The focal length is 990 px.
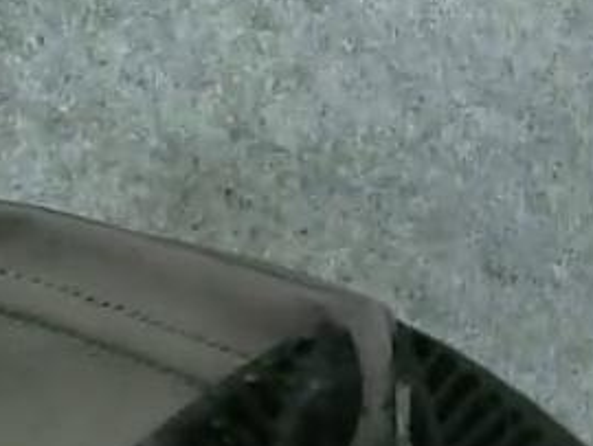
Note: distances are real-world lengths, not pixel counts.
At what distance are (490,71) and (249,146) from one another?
0.09m

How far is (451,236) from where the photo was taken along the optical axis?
0.32 m

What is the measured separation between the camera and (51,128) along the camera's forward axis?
0.28 meters

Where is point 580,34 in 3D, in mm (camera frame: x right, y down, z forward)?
(101, -68, 347)

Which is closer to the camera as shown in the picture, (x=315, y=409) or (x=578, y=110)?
(x=315, y=409)

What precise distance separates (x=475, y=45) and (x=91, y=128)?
129 millimetres

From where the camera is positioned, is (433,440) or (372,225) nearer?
(433,440)

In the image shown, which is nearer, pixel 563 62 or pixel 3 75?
pixel 3 75

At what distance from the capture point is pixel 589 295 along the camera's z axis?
0.33 m

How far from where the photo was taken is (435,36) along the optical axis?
0.33 metres

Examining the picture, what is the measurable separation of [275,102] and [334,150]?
0.02 m

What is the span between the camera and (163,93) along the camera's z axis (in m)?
0.29

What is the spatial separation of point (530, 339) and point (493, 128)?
7.1 cm

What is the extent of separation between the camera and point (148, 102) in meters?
0.29

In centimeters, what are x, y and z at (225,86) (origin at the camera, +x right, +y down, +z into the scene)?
(-2.1, -4.0, 30.1)

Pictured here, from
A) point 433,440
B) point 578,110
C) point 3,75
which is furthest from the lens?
point 578,110

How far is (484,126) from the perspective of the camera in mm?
328

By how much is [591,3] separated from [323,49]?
108 millimetres

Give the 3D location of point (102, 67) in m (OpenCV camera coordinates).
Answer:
(-0.054, -0.044, 0.289)

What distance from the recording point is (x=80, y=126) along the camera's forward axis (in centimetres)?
28.5

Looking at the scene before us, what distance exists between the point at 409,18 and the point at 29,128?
0.12 meters

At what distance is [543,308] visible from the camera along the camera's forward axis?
32.5 cm

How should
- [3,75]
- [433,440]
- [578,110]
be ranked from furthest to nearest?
[578,110], [3,75], [433,440]
